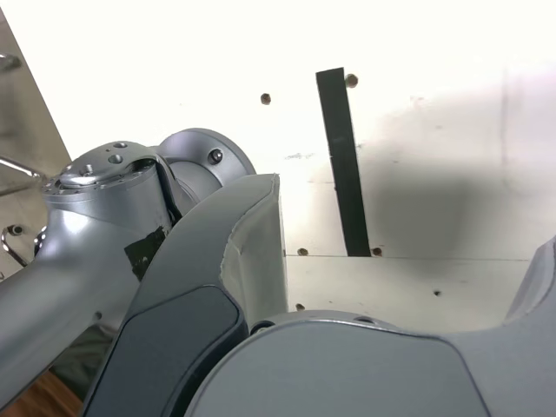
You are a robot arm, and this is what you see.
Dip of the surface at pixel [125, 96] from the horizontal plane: 0 degrees
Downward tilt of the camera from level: 56 degrees
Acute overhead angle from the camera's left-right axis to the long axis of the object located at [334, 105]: 76 degrees
